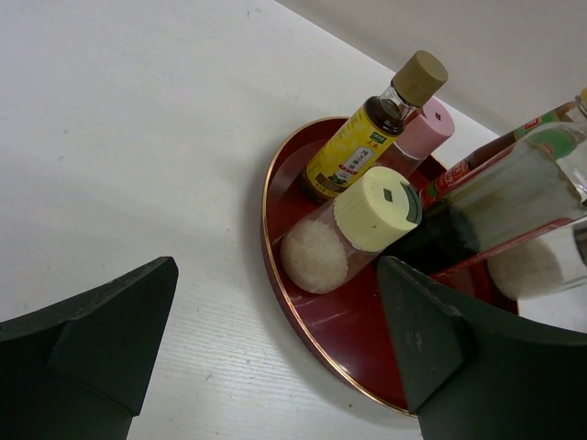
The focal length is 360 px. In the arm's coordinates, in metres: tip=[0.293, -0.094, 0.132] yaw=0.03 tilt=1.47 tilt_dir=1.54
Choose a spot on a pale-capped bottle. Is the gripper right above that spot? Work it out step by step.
Pale-capped bottle: pixel (358, 225)
Where the gripper would land: (195, 336)
Offset right in the picture ≈ 0.068 m
Offset up in the picture ≈ 0.053 m
Picture right, in the arm's axes = (cos(yaw), sin(yaw)) = (cos(0.03), sin(0.03)) = (1.000, 0.030)
Picture up, in the arm's axes = (-sin(yaw), cos(yaw)) = (-0.030, 1.000)
Move = offset right × picture right + offset up × picture up = 0.068 × (1.000, 0.030) + 0.053 × (-0.030, 1.000) = (0.066, 0.055) m
New position = tip + move = (0.293, -0.094) + (0.066, 0.055) = (0.359, -0.039) m
Length of the move = √(0.066² + 0.055²) = 0.086 m
Lined up (within 0.02 m)? 0.086 ≥ 0.02, so no
